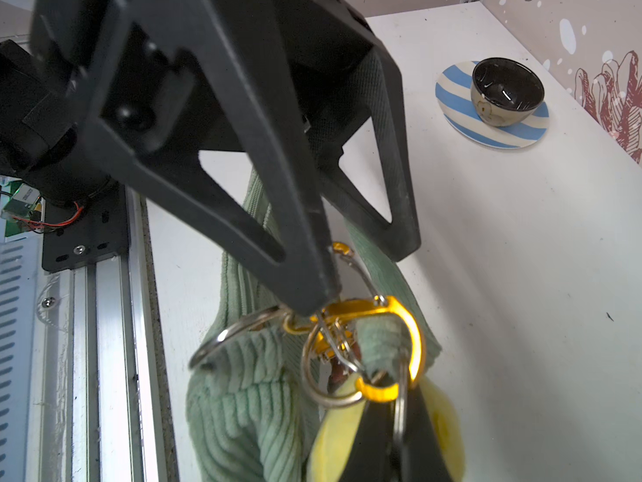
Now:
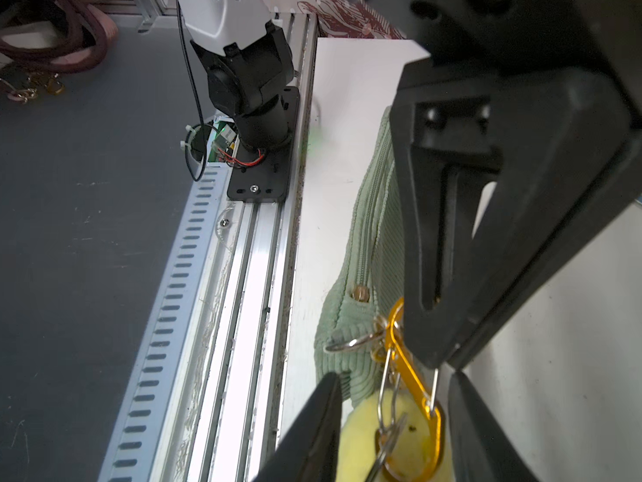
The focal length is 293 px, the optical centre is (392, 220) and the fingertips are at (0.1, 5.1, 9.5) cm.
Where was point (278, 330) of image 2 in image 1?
[156, 394]
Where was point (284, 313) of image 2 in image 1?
[159, 373]
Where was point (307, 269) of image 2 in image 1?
[175, 315]
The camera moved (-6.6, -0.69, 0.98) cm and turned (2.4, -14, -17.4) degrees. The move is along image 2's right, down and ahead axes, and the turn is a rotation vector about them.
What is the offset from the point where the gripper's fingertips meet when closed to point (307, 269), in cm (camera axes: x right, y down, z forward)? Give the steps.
Match in image 1: (175, 315)
Lens distortion: small
Corrected for the turn = (175, 315) rotated by (-2.4, 14, 17.4) degrees = (252, 264)
Shift in x = 252 - 307 = -55 px
Pixels from centre = 252 - 392 = -140 px
Depth = (focal length * move right - pixels from centre * move ahead) / shift = (293 * (-6.6) - (-140) * 0.98) / (-55) = (-1933.8 - (-137.2)) / (-55) = -1796.6 / (-55) = 32.7 cm
Right of the camera ≈ -9.6 cm
Down from the camera ≈ 5.1 cm
From the fingertips = (right, down, depth) - fingertips = (-9.6, 5.1, 32.7) - (0.1, 5.1, 9.5) = (-9.7, 0.0, 23.2) cm
Between the fingers? no
